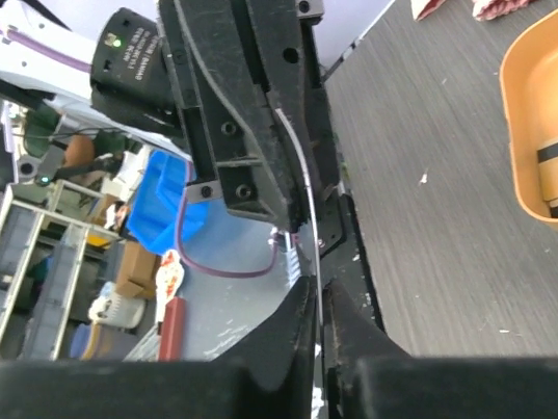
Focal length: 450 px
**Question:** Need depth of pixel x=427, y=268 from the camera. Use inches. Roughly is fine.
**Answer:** Pixel x=427, y=268 appears at a camera distance of 17 in.

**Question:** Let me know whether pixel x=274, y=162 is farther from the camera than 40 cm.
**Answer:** no

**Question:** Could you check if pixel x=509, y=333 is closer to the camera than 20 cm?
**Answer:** no

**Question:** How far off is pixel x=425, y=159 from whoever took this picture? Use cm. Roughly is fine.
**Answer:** Seen from the camera, pixel x=425, y=159 lies at a depth of 48 cm.

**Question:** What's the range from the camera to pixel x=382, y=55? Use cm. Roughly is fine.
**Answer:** The estimated depth of pixel x=382, y=55 from the camera is 63 cm.

